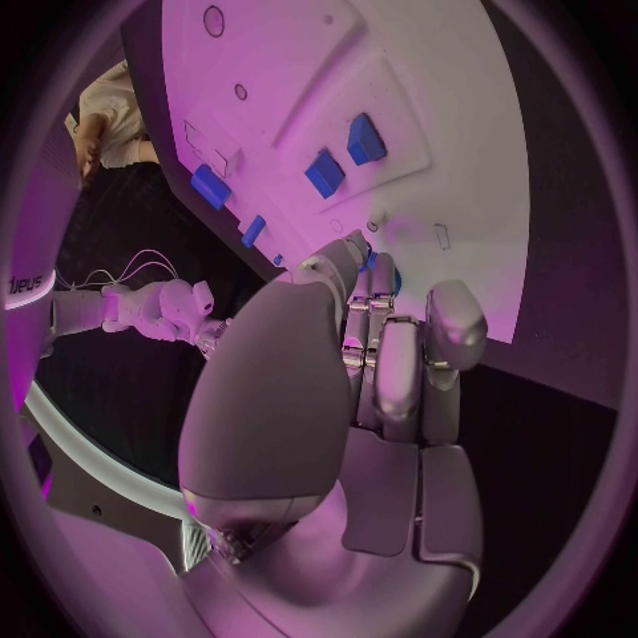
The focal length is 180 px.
Find the distance between the point at (396, 190) and the camera. A rough figure will do. Answer: 10 cm
Range to the point at (436, 192)? A rough figure will do. Answer: 9 cm
Give the 3D distance separating the point at (283, 206) and the point at (480, 247). A rough figure will do. Answer: 20 cm
Looking at this photo, what's the depth of the point at (285, 180)? A rough figure will do. Answer: 16 cm
In this picture, how far from the camera is the point at (448, 189)? A rough figure will do. Answer: 8 cm
distance camera the point at (480, 247)
A rough figure will do. Answer: 9 cm
